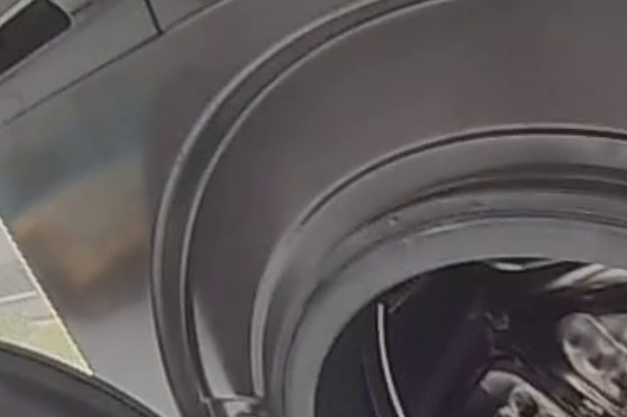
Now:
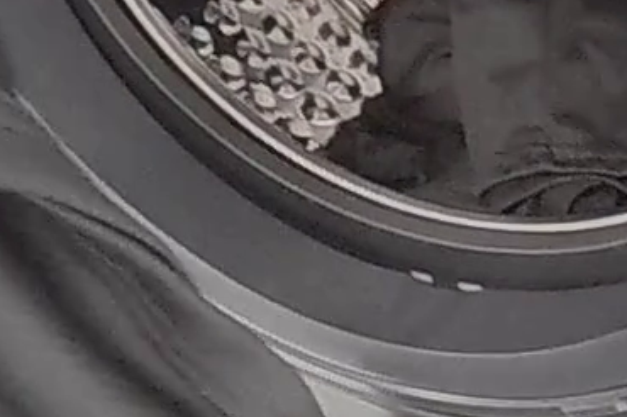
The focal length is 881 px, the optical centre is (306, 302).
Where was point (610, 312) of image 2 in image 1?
out of view
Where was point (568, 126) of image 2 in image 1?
out of view
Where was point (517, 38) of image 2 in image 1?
out of view
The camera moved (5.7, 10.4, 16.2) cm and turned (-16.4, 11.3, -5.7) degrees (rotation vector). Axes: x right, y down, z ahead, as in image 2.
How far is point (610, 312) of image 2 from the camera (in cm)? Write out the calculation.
Same point in image 1: out of view, so can't triangulate
Estimated depth ~ 24.5 cm
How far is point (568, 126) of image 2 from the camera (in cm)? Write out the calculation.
Same point in image 1: out of view, so can't triangulate
Estimated depth ~ 34.0 cm
